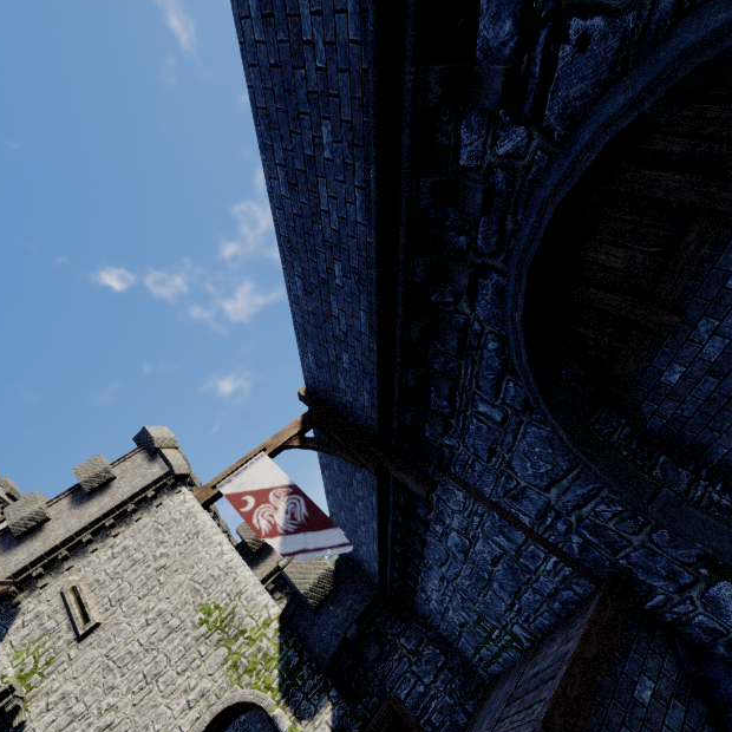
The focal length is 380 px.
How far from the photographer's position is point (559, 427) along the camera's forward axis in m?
4.87

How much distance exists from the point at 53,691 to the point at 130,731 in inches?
135

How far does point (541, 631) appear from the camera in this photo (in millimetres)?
8237

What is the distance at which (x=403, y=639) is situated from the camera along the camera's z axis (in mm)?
13615

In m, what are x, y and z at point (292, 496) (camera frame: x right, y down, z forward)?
(-1.40, 2.47, 7.10)

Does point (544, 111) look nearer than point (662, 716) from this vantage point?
Yes

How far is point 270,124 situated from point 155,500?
19027 millimetres

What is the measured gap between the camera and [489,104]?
3599 mm

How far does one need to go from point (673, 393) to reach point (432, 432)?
12.4 feet

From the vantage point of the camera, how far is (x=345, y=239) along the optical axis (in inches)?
219

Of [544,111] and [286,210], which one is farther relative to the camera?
[286,210]

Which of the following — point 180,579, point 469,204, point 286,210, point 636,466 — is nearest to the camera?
point 469,204

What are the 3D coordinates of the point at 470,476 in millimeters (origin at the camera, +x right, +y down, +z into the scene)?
(1997, 2117, 7234)

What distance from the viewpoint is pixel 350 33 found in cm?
390

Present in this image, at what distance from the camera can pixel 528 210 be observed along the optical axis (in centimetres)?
390

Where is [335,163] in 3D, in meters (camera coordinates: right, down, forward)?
(-0.40, -2.64, 4.94)

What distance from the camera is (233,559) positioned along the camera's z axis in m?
16.7

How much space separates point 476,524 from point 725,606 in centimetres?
387

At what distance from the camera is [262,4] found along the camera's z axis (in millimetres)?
4482

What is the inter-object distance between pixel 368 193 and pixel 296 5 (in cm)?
204

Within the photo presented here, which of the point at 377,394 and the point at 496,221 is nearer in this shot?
the point at 496,221

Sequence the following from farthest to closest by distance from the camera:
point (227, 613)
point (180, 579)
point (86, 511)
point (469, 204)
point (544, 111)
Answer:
point (86, 511) → point (180, 579) → point (227, 613) → point (469, 204) → point (544, 111)

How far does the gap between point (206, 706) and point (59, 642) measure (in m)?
6.56
